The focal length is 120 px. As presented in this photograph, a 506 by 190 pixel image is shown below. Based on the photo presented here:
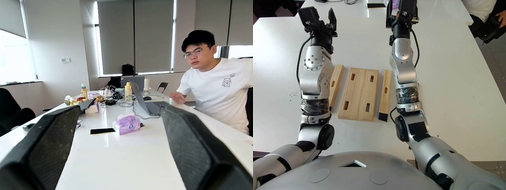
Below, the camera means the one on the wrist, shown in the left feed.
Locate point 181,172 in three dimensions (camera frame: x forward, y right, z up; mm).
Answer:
(69, 34, -41)

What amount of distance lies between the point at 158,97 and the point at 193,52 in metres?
0.567

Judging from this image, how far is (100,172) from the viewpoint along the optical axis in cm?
35.8

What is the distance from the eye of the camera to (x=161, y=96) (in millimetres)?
1307

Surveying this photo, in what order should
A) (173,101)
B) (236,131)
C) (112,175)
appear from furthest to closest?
(173,101), (236,131), (112,175)

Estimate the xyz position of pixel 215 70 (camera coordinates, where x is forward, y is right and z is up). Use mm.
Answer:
(771, 595, 203)

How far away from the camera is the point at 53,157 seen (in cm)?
6.6

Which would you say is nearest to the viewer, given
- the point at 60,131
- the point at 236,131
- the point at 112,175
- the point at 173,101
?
the point at 60,131

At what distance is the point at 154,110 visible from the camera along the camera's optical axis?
854 millimetres

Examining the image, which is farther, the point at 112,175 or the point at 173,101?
the point at 173,101

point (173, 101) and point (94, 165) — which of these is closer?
point (94, 165)

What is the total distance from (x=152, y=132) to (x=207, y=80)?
574 mm

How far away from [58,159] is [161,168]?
362 millimetres

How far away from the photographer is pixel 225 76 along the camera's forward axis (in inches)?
29.28

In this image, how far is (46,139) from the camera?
0.061 m

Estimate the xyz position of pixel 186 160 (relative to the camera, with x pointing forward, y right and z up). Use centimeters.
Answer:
(6.5, 3.4, -3.1)

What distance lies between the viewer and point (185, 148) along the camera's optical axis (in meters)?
0.066

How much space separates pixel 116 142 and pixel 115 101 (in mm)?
656

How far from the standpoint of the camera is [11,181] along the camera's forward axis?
4.5cm

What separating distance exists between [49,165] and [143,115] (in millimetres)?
745

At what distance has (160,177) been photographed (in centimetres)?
32.6

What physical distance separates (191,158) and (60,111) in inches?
3.22

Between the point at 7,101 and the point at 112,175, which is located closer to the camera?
the point at 112,175
